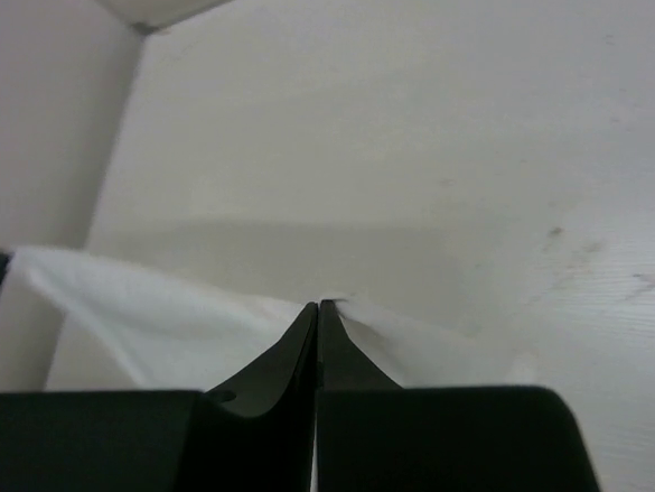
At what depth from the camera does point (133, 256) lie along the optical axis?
0.665 metres

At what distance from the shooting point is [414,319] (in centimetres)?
40.9

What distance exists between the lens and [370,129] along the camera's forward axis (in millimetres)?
501

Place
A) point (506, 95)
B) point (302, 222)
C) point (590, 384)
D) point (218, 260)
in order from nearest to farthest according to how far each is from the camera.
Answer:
point (590, 384) → point (506, 95) → point (302, 222) → point (218, 260)

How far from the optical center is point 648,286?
32.2cm

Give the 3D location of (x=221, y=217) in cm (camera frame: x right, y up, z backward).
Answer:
(-14.1, 3.7, -58.9)

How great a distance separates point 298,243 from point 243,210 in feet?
0.350

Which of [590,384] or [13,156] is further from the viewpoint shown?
[13,156]

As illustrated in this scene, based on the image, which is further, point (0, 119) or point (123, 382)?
point (0, 119)

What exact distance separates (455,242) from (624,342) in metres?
0.155

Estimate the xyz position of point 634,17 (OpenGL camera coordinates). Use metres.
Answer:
(0.271, 0.202, -0.384)

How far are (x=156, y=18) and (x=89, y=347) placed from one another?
0.630 meters

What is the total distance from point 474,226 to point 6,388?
0.763 metres

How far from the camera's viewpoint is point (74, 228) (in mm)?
807

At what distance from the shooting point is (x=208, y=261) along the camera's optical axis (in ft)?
1.892

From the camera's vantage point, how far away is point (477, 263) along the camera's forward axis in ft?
1.292

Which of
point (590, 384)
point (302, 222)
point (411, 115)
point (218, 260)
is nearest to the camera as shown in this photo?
point (590, 384)

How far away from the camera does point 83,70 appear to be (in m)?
0.826

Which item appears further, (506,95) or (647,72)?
(506,95)

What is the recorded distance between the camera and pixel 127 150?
76.2cm

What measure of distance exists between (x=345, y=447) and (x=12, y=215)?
862 mm

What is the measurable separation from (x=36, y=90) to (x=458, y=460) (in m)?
0.926

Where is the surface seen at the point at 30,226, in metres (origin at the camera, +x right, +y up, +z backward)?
(-0.500, 0.032, -0.743)
